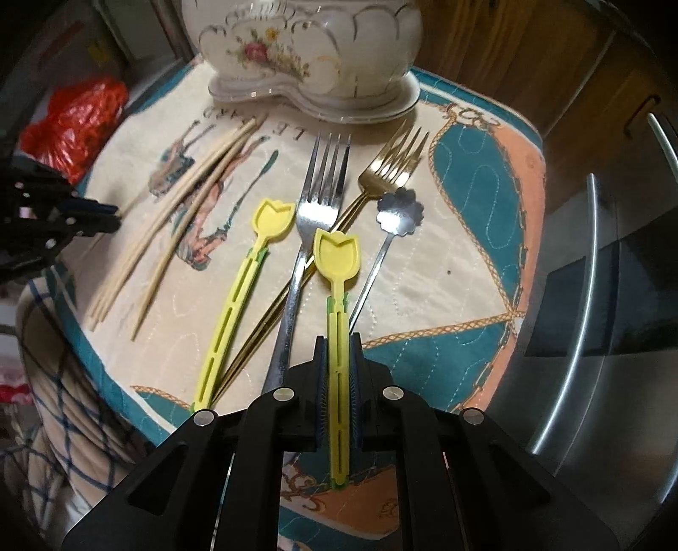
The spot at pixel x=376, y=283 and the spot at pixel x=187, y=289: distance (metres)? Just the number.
0.114
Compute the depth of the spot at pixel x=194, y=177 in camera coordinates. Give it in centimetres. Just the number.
15.8
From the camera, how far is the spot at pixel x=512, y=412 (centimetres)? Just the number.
33.0
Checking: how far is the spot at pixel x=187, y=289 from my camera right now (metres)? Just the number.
0.143
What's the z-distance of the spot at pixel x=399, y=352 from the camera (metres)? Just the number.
0.131
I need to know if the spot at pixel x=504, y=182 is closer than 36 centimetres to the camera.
Yes
